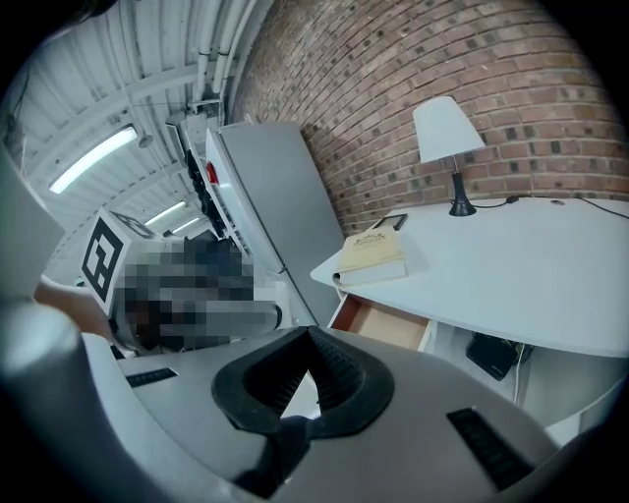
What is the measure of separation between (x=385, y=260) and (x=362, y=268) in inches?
1.98

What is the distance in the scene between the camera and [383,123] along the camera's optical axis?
0.516 m

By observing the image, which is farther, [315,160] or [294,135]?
[315,160]

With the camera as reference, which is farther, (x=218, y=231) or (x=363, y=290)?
(x=218, y=231)

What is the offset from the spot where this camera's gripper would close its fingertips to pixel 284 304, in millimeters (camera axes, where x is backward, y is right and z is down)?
(-21, -17, -8)

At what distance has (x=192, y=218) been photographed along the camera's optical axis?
171.69 inches

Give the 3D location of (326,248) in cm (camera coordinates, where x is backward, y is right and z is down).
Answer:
(-97.5, 9.9, -3.6)

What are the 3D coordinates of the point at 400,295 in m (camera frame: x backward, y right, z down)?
(-0.241, 0.161, 0.076)

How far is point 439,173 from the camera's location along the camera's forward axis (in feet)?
1.537

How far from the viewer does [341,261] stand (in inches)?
14.05

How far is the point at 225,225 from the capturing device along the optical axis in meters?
1.177

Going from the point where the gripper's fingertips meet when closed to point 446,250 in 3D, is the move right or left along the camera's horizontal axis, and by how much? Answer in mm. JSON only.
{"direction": "right", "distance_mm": 321}

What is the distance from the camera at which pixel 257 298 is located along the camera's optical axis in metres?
0.124

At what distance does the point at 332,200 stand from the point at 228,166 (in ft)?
2.320

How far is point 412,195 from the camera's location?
2.024 feet

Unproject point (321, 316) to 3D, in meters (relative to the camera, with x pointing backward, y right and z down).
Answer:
(-0.977, 0.070, 0.436)

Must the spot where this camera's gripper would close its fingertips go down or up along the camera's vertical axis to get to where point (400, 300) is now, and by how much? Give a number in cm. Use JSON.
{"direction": "down", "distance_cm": 2.9}

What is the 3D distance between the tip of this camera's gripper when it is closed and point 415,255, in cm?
33.3

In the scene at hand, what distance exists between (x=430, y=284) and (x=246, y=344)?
0.295m

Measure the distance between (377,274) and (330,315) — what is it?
840 millimetres

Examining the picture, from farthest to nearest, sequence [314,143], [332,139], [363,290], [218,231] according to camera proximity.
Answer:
[218,231] → [314,143] → [332,139] → [363,290]

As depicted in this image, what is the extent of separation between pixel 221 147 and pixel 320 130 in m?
0.595

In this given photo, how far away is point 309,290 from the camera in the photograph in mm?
908

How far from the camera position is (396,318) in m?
0.423

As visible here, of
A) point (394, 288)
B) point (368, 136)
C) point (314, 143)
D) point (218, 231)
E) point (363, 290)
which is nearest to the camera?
point (394, 288)

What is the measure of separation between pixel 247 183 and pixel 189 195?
444.9cm
